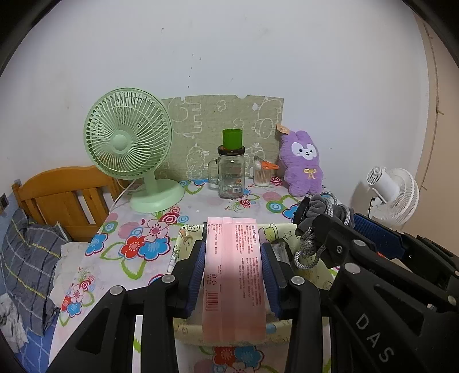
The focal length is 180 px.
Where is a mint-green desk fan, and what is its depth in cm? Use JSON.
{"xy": [128, 127], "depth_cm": 28.3}
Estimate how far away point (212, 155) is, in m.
0.572
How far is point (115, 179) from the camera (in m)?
0.524
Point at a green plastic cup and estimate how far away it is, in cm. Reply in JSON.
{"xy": [231, 136], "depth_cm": 42.0}
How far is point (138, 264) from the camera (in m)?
0.295
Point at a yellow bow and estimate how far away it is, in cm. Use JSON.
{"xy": [309, 171], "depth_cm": 48.5}
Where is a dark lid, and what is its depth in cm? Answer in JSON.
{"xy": [225, 152], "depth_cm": 42.9}
